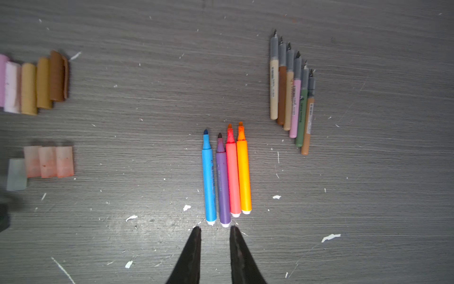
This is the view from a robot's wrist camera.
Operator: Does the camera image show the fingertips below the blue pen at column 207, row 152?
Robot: Yes.
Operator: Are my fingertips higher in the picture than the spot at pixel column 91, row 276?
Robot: Yes.
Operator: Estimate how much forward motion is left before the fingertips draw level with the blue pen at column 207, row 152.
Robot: 127mm.
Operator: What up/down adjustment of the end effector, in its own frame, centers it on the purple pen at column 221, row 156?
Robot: Down by 25mm.
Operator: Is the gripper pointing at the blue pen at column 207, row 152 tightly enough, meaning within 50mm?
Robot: Yes.
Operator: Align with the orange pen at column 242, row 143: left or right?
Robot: Right.
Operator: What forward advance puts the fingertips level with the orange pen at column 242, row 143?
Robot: 135mm.
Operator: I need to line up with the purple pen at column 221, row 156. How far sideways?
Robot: Right by 1mm.
